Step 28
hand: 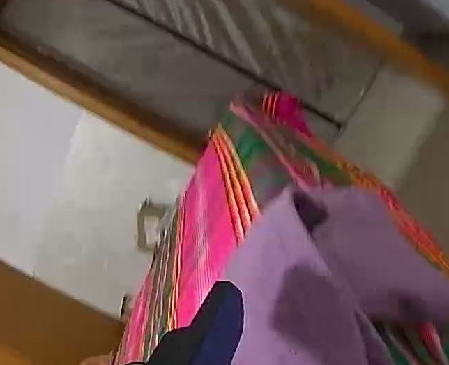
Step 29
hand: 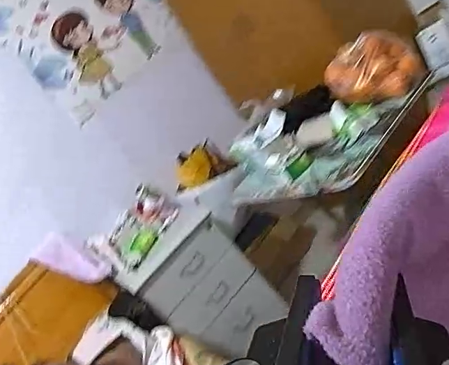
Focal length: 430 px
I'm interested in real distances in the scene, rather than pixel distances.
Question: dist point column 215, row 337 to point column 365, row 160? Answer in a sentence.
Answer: It's about 2.9 feet.

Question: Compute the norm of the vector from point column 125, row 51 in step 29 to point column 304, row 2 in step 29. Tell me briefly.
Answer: Close to 3.0 feet.

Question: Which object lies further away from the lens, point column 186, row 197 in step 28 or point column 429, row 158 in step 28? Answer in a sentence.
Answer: It would be point column 429, row 158 in step 28.

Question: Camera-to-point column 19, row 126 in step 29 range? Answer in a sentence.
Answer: The camera is 5.5 feet from point column 19, row 126 in step 29.

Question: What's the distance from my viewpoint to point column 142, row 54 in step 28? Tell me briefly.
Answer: Maybe 6.7 feet.

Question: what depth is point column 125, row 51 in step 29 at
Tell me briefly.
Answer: Estimated at 6.4 feet.

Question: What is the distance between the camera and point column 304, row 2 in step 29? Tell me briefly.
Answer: Roughly 4.7 feet from the viewpoint.

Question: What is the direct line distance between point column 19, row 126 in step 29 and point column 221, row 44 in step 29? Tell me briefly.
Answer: Somewhere around 3.2 feet.

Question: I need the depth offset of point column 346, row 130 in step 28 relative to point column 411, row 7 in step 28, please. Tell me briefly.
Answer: Something like 2.5 feet.

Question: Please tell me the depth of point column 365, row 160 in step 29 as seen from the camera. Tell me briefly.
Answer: 3.3 feet.

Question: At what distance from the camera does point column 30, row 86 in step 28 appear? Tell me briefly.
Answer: 6.0 feet, roughly.

